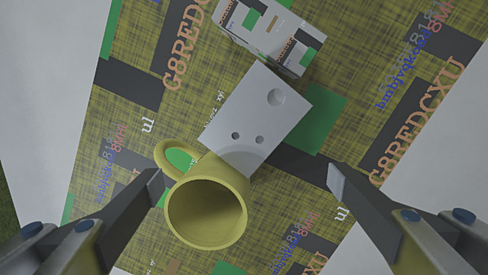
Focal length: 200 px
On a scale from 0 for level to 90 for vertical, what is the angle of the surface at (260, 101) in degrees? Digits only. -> 0
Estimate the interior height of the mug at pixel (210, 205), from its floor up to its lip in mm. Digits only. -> 92
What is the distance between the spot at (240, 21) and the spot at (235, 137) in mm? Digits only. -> 98
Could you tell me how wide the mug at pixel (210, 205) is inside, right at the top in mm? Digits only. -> 65
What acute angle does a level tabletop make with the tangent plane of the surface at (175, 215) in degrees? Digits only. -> 90
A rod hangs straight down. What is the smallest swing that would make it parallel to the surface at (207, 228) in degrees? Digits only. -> 1
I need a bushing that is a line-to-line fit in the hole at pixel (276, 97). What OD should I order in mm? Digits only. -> 15
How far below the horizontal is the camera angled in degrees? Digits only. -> 75
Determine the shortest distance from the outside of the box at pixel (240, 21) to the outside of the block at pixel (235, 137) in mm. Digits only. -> 9
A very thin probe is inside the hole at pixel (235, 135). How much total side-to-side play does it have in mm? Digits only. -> 7
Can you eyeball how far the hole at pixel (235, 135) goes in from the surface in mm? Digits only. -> 7
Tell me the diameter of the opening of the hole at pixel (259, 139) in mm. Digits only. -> 8
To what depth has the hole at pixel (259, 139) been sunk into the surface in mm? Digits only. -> 5
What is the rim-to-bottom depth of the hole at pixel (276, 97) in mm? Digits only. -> 4
